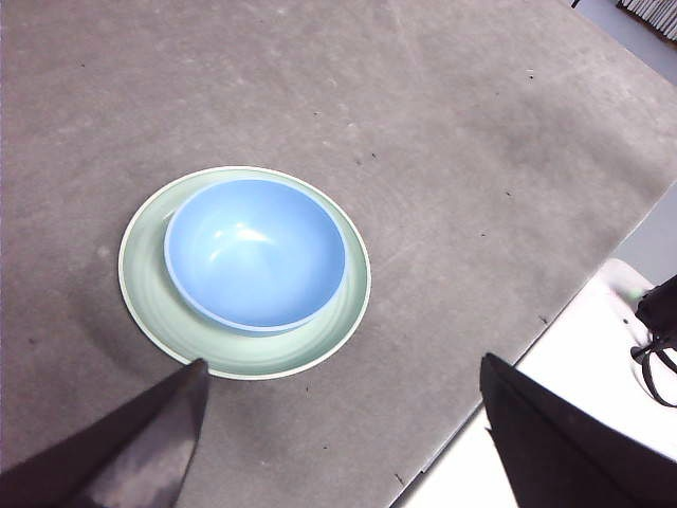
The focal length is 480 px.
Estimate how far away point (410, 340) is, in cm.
42.5
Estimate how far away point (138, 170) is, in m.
0.439
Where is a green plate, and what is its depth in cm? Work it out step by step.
Pixel: (182, 332)
Edges: (119, 273), (369, 273)
Size in pixels = 369 − 119 = 250 px
Physical size ≈ 20.2 cm
Depth = focal length × physical size ÷ size in pixels = 480 × 20.2 ÷ 250 = 38.8 cm
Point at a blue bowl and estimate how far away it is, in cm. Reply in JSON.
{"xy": [255, 251], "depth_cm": 41.9}
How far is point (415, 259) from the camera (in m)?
0.473
